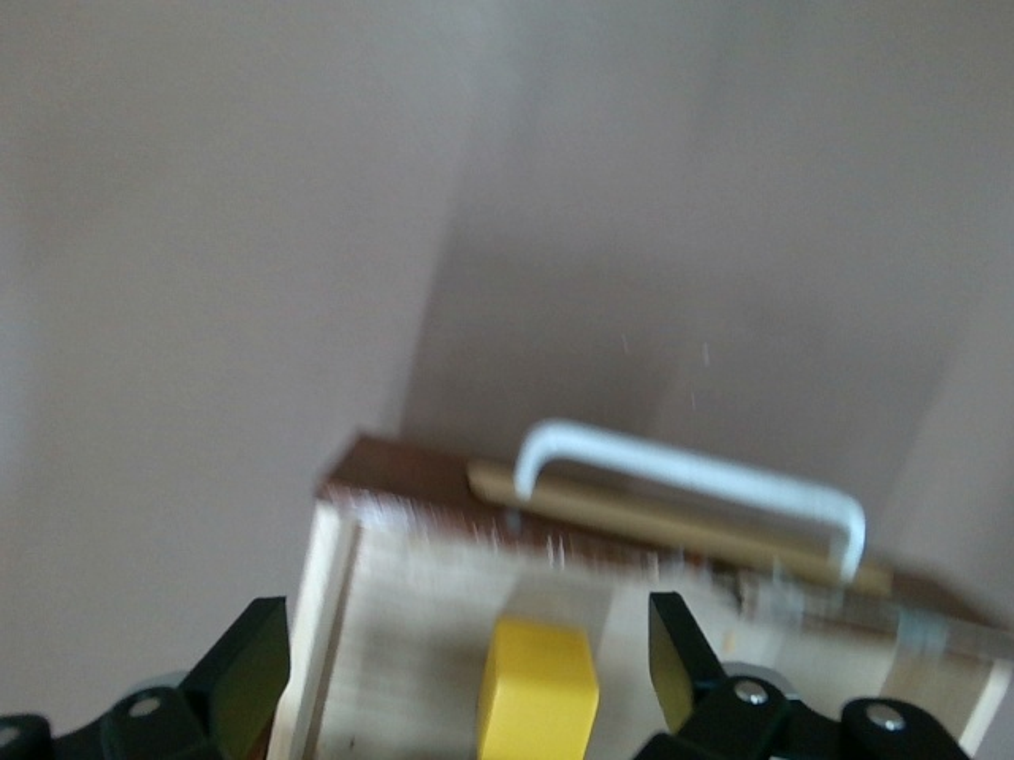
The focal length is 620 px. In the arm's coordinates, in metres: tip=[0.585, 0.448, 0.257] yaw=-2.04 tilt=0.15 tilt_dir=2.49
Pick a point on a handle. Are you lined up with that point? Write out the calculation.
Handle: pixel (555, 439)
Spot straight below the gripper: (501, 370)
Offset right in the image ≈ 0.029 m
Offset up in the image ≈ 0.001 m
Image right, in the arm's axes = (cos(yaw), sin(yaw)) = (cos(-2.04), sin(-2.04)) = (-0.452, -0.892)
Image up, in the arm's axes = (-sin(yaw), cos(yaw)) = (0.892, -0.452)
Move = offset right · image right + offset up · image up = 0.029 · (-0.452, -0.892) + 0.001 · (0.892, -0.452) = (-0.012, -0.026) m
New position = tip + move = (0.585, 0.448) + (-0.012, -0.026) = (0.573, 0.422) m
Distance to move = √((-0.012)² + (-0.026)²) = 0.029 m
Lined up (within 0.02 m)? 0.029 ≥ 0.02, so no
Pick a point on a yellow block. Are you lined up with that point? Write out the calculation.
Yellow block: pixel (541, 684)
Spot straight below the gripper: (501, 370)
Offset right in the image ≈ 0.023 m
Offset up in the image ≈ -0.113 m
Image right, in the arm's axes = (cos(yaw), sin(yaw)) = (cos(-2.04), sin(-2.04)) = (-0.452, -0.892)
Image up, in the arm's axes = (-sin(yaw), cos(yaw)) = (0.892, -0.452)
Move = offset right · image right + offset up · image up = 0.023 · (-0.452, -0.892) + (-0.113) · (0.892, -0.452) = (-0.111, 0.031) m
New position = tip + move = (0.585, 0.448) + (-0.111, 0.031) = (0.474, 0.479) m
Distance to move = √((-0.111)² + 0.031²) = 0.115 m
Lined up (within 0.02 m)? 0.115 ≥ 0.02, so no
